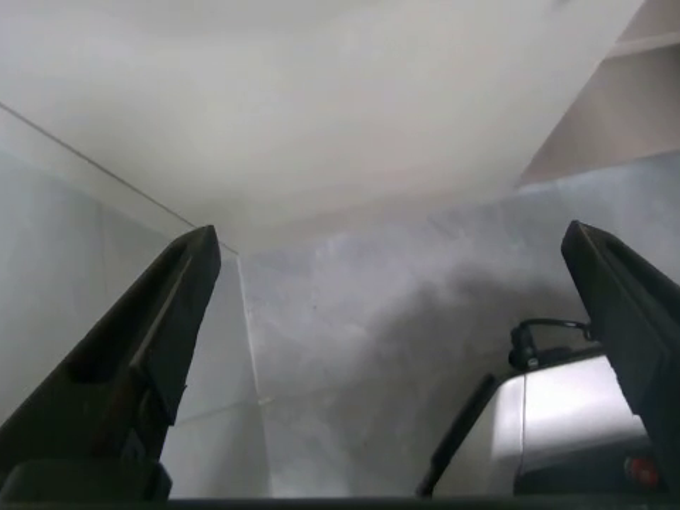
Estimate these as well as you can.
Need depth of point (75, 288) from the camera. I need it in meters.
around 0.377 meters
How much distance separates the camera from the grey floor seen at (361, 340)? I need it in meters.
around 0.731 meters
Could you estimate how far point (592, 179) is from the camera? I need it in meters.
around 0.749 meters
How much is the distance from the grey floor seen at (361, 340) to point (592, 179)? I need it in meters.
around 0.467 meters
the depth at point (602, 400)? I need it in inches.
around 18.4 inches
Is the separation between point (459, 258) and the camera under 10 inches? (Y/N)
N
